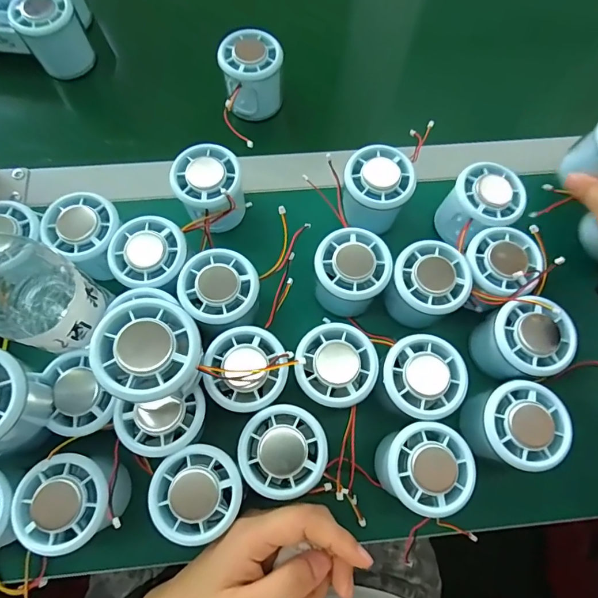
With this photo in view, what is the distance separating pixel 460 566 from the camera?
0.774m

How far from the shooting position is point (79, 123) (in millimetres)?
496

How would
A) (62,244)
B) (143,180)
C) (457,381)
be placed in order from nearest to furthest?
(457,381) < (62,244) < (143,180)

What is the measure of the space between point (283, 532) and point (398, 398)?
11.0 centimetres

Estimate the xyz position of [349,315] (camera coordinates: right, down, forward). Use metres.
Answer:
(0.043, 0.014, 0.356)

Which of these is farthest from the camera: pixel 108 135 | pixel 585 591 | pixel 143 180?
pixel 585 591

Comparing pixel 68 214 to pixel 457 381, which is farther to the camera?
pixel 68 214

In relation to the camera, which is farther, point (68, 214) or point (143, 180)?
point (143, 180)

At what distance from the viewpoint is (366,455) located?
1.054 ft

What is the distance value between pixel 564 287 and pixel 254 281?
280 mm

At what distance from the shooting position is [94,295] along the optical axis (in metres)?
0.291

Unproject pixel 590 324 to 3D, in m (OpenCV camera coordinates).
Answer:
(0.251, 0.021, 0.360)

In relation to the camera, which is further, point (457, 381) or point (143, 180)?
point (143, 180)

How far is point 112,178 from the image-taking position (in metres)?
0.444

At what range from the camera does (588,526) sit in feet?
2.764

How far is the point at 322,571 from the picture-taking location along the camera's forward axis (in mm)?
260

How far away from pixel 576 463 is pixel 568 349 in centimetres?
10.2

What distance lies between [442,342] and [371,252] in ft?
0.270

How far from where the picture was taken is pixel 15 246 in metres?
0.310

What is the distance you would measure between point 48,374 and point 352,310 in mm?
228

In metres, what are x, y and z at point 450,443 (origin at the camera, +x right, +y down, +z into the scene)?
(0.102, 0.097, 0.284)

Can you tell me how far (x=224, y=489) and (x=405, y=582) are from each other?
0.913 feet

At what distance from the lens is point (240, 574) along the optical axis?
0.817 feet
